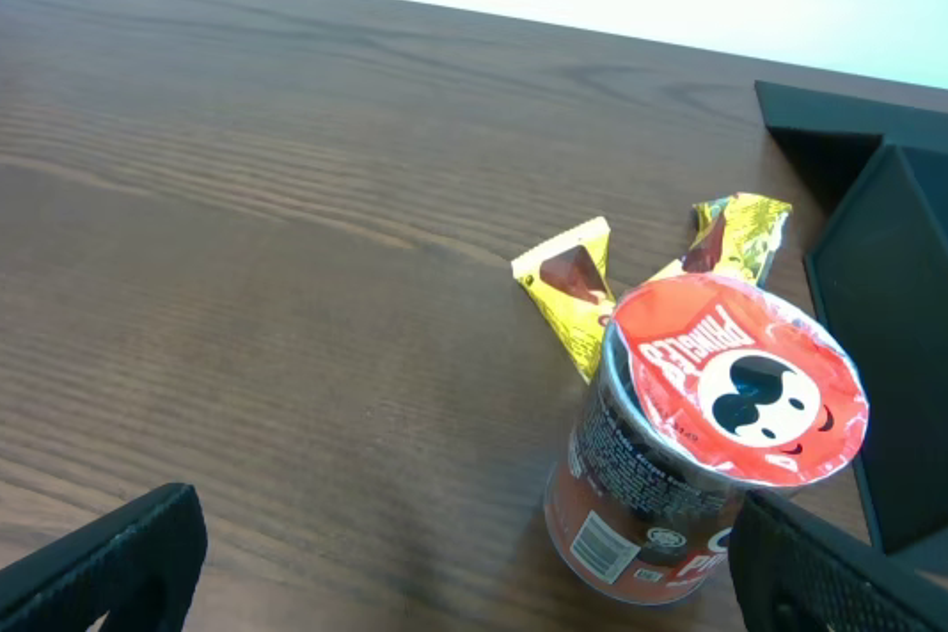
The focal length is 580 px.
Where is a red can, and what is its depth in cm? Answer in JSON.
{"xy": [726, 412], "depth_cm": 14.5}
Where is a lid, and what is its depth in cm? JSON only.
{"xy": [741, 371], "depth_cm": 15.5}
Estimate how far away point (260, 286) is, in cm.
29.9
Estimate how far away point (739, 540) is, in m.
0.09
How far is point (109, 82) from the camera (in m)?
0.43
